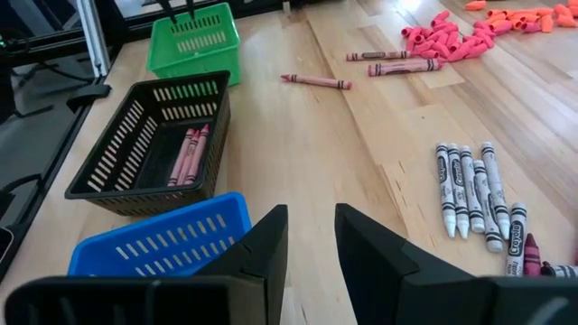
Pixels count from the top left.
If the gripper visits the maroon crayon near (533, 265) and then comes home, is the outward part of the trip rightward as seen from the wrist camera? yes
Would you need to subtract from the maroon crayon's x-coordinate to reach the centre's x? yes
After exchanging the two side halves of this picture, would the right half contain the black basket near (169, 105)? yes
